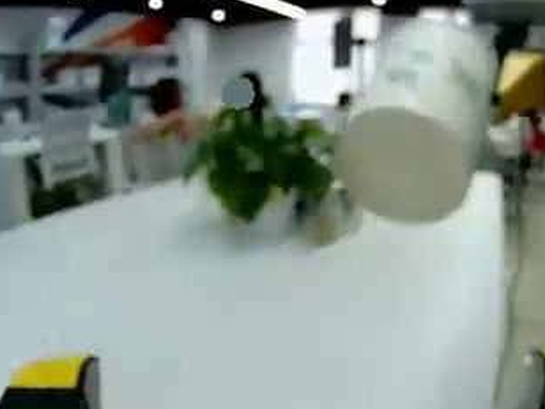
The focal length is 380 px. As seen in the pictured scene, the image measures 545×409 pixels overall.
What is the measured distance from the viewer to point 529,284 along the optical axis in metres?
2.009

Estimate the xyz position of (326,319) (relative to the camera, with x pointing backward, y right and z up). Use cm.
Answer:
(-58.9, 8.6, -18.7)

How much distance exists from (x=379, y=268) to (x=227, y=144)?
420 millimetres

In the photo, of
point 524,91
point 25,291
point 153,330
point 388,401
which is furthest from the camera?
point 25,291

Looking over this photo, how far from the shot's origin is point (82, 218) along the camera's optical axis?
1032 mm

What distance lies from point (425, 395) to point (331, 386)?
122 mm

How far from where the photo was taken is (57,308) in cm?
57.9

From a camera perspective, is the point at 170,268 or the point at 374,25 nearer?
the point at 170,268

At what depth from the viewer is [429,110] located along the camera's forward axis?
0.115 metres

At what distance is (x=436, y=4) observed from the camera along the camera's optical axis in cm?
486.6

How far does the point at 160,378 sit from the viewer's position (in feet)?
1.472

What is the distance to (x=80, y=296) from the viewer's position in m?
0.629

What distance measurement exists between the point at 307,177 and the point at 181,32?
248.66 inches

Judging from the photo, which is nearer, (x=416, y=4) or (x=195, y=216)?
(x=195, y=216)

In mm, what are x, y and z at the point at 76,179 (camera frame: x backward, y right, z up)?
(-2782, -1599, 194)

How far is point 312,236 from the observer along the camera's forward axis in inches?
36.06

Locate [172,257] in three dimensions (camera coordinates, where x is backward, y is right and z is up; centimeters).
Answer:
(-81.2, -22.2, -11.7)

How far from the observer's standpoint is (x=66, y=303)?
0.597 meters

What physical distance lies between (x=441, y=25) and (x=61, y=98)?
18.211 ft

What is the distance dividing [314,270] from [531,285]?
202.8 cm

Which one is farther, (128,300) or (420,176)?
(128,300)

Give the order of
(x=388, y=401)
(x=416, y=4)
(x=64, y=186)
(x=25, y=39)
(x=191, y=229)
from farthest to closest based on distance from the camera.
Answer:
(x=416, y=4), (x=25, y=39), (x=64, y=186), (x=191, y=229), (x=388, y=401)

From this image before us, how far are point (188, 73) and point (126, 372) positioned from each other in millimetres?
6658
